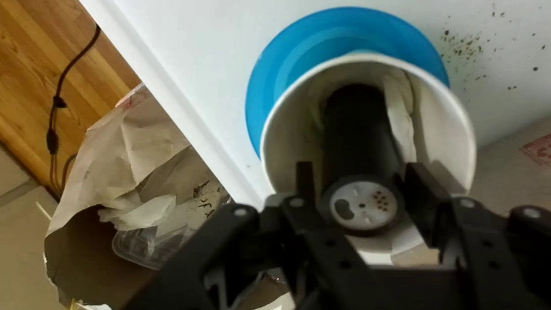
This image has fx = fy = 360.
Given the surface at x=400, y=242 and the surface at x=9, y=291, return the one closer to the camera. the surface at x=400, y=242
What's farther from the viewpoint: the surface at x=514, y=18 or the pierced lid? the surface at x=514, y=18
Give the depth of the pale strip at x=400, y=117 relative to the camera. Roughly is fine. 19 centimetres
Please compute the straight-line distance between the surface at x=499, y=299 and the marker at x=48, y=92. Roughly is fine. not in this picture
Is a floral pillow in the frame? no
